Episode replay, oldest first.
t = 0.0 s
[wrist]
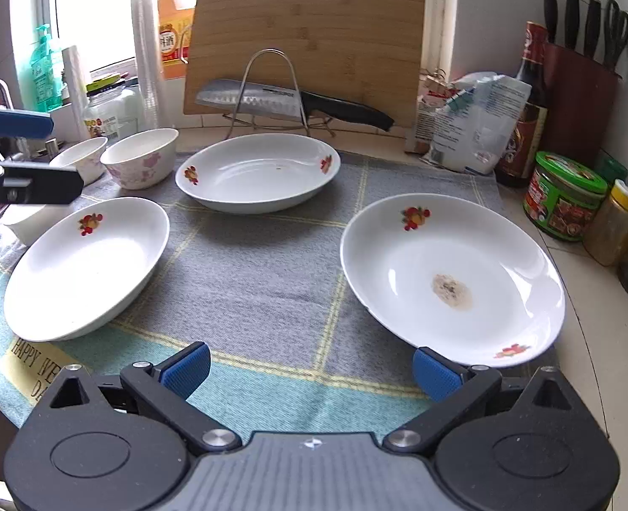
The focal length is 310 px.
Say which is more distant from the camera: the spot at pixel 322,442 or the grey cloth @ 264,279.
grey cloth @ 264,279
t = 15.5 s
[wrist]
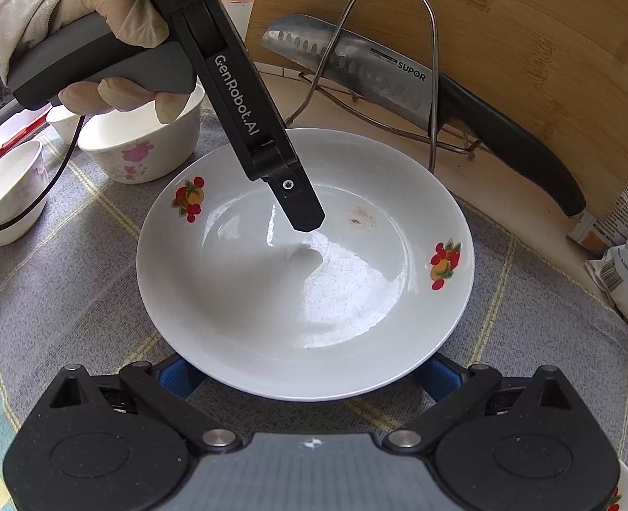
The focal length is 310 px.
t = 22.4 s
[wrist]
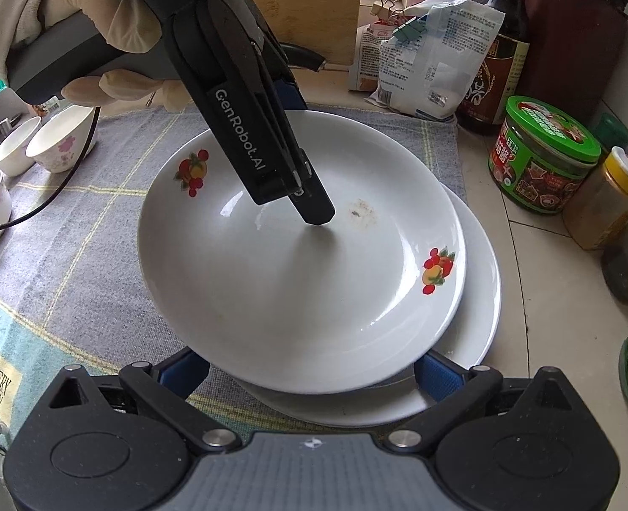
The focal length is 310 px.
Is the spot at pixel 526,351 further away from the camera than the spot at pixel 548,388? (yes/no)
Yes
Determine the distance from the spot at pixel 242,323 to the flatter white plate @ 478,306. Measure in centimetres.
11.9
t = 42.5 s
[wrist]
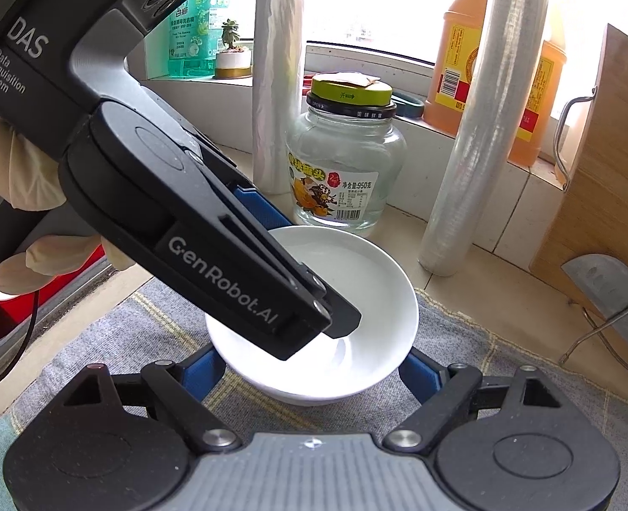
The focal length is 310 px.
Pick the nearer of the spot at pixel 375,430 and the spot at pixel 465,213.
spot at pixel 375,430
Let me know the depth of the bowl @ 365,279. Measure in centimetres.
17.0
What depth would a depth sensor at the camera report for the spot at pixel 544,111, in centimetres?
22.3
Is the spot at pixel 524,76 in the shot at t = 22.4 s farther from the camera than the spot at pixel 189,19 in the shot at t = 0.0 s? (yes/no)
No
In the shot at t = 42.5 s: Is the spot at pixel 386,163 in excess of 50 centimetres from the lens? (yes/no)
No
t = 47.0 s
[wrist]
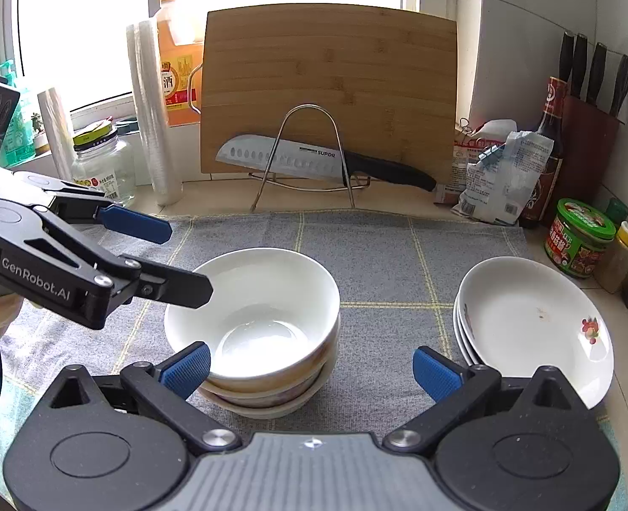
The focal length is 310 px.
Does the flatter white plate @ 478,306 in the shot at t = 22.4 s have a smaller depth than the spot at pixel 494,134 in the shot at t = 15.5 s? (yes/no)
Yes
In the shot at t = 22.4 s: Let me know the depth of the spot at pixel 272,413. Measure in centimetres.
15.8
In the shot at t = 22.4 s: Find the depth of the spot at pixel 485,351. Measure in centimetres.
12.4
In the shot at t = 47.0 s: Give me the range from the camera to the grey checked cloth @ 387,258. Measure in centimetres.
35.5
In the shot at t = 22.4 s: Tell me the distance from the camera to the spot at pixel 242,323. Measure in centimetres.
15.0
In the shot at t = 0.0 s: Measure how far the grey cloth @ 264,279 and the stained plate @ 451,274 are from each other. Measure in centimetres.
15.1
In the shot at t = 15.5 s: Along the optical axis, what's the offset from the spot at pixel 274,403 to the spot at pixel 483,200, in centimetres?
9.3
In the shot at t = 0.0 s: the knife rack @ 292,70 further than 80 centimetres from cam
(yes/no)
No
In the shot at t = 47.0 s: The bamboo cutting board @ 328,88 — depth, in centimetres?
37.2
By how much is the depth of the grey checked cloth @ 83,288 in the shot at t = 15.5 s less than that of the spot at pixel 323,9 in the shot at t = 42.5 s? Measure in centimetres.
24.2
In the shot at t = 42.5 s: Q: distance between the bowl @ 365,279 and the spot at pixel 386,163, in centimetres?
13.6
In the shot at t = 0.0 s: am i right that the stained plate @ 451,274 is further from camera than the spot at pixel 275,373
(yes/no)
Yes
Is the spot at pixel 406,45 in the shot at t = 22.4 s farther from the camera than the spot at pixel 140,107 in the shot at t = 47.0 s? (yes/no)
No
